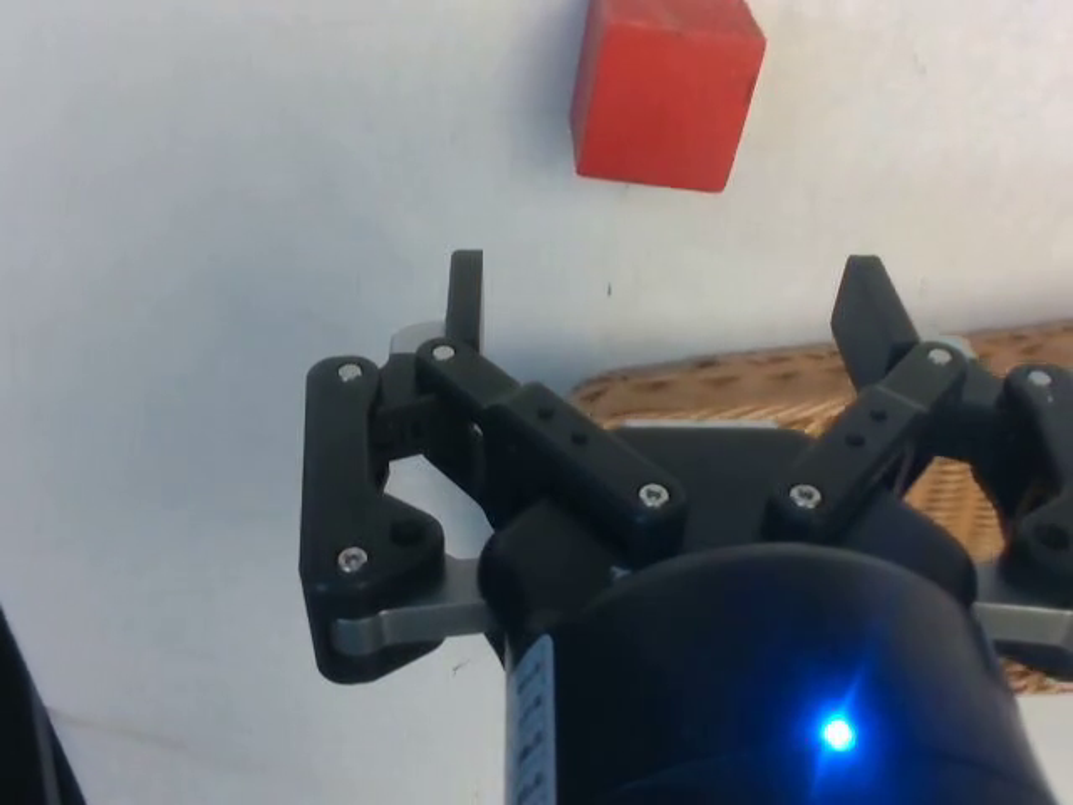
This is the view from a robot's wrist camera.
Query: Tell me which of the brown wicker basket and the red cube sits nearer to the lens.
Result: The red cube
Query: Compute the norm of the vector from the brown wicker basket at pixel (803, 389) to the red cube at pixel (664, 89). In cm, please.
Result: 13.1 cm
